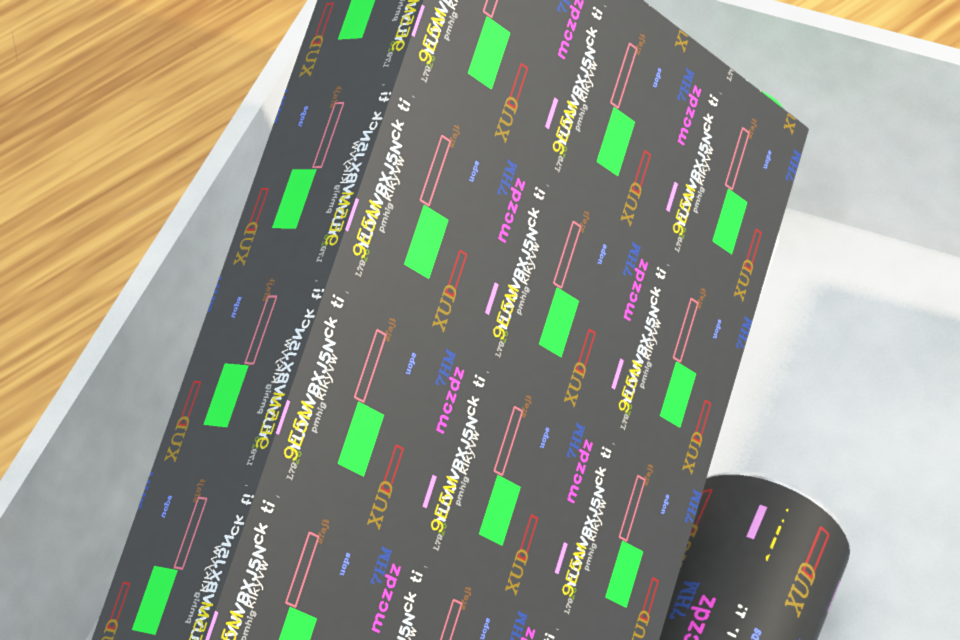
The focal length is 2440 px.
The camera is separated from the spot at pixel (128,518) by 0.97 metres.
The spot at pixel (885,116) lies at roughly 1.01 metres from the camera.
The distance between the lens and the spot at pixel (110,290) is 1.08 metres.
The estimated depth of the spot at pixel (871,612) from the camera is 0.95 metres.
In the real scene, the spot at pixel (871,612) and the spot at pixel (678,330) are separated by 0.18 metres, point to point.
